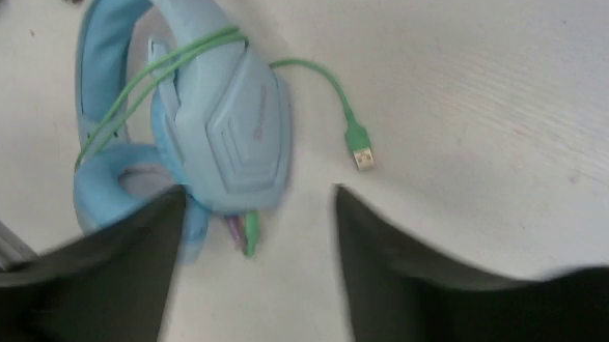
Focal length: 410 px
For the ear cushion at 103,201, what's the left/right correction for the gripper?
4.0 inches to the left
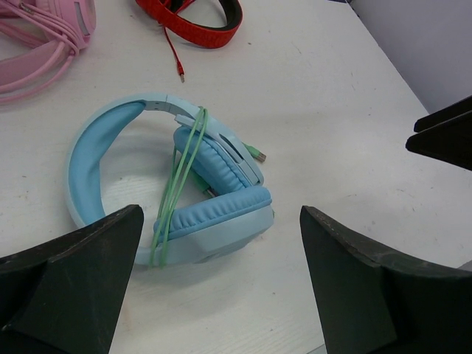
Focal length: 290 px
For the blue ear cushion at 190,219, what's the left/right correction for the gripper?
1.1 inches to the left
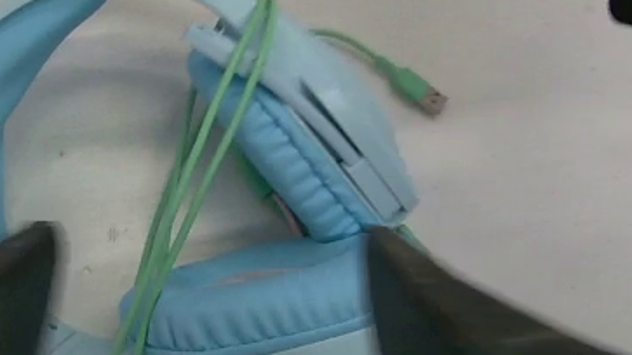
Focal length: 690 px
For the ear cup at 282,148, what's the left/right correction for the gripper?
0.9 inches to the right
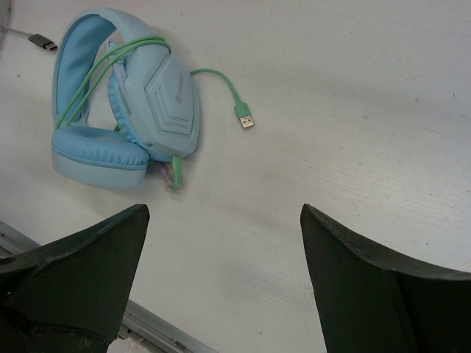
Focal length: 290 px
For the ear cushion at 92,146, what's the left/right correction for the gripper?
4.8 inches to the left
